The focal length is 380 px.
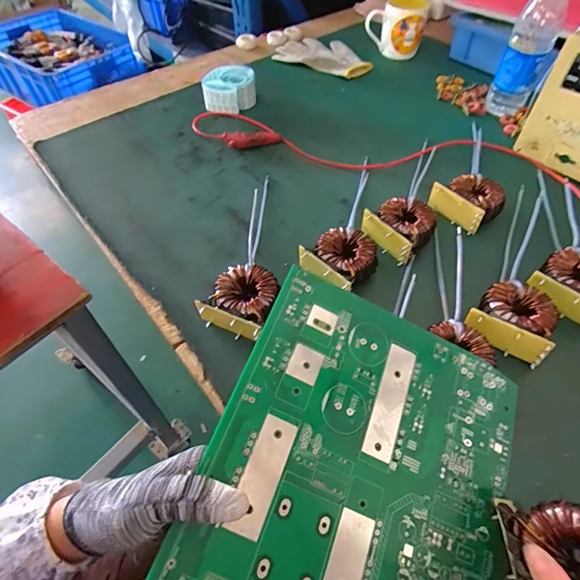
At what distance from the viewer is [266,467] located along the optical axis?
261 millimetres

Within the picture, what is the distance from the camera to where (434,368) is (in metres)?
0.323

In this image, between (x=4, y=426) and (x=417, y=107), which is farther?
(x=4, y=426)

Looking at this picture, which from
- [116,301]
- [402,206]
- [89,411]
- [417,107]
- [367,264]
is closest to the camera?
[367,264]

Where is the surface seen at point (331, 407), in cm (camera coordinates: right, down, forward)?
(3.1, 8.8, 28.8)

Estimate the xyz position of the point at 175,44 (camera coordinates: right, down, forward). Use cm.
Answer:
(-41.0, -87.6, 136.9)

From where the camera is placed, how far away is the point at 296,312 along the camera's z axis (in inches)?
12.17

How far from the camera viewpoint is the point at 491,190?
49.9 cm

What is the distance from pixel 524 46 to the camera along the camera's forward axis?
595 mm

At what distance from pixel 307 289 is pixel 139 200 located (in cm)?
38.1

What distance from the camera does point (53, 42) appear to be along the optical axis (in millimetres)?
1521

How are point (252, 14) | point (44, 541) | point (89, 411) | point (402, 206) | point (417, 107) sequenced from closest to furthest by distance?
1. point (44, 541)
2. point (402, 206)
3. point (417, 107)
4. point (252, 14)
5. point (89, 411)

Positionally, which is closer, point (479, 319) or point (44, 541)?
point (44, 541)

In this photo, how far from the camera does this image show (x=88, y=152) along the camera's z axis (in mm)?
648

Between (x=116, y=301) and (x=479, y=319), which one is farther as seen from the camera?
(x=116, y=301)

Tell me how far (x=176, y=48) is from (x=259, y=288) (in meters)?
1.360

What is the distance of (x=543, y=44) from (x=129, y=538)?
79.5 centimetres

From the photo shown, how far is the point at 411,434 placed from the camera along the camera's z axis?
0.971 feet

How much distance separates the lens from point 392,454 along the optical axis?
286mm

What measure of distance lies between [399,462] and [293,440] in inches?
3.30

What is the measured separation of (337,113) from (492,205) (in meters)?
0.326

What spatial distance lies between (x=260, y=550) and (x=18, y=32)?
2.074 m

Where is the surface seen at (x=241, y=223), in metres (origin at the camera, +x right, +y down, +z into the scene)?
(-0.066, -0.091, 0.520)
